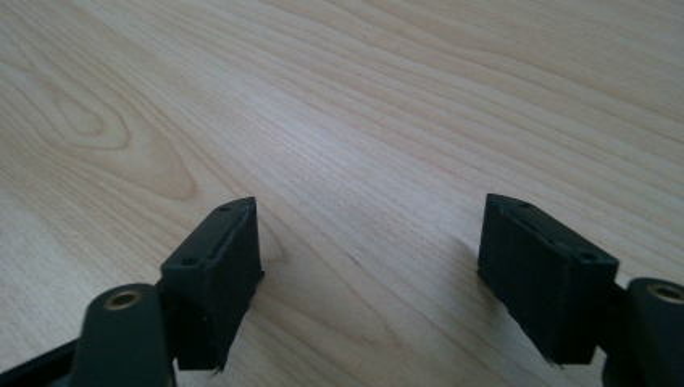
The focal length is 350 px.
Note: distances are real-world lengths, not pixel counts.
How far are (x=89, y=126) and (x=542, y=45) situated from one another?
0.197 m

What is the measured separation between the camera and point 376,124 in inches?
5.38

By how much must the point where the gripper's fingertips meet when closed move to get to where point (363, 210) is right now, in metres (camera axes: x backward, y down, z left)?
(-0.011, 0.000, 0.001)

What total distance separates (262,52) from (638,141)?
0.520 ft

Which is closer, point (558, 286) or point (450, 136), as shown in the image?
point (558, 286)

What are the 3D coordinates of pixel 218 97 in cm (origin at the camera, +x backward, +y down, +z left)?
(-14.4, -3.9, 5.1)

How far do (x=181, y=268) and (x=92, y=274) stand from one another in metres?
0.075

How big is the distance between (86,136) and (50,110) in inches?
0.79

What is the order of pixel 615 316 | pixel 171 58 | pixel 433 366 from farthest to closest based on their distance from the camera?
pixel 171 58
pixel 433 366
pixel 615 316

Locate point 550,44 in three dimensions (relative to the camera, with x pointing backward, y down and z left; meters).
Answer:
(-0.159, -0.068, -0.096)

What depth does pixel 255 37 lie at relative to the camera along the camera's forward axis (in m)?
0.163

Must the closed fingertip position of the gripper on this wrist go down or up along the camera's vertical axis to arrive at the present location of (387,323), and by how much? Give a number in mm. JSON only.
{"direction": "down", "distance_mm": 33}

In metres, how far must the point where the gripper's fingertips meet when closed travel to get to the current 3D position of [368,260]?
0.016

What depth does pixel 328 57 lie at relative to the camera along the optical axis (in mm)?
156

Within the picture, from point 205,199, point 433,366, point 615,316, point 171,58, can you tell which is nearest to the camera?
point 615,316

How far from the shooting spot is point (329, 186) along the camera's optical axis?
12.8 cm

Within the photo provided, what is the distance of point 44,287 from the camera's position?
11.1 cm

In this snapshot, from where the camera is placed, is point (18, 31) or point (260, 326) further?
point (18, 31)

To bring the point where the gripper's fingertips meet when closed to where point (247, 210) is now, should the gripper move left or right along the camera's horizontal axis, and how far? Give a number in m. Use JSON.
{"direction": "left", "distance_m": 0.032}

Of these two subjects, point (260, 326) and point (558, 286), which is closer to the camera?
point (558, 286)

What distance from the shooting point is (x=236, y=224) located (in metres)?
0.079

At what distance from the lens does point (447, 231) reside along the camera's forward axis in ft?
0.393

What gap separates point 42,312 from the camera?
0.354 ft

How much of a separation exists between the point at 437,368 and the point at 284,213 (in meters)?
0.068

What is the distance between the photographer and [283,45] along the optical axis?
0.160 meters

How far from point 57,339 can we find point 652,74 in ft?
0.791

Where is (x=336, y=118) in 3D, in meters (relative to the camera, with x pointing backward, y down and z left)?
(-0.139, -0.029, 0.002)
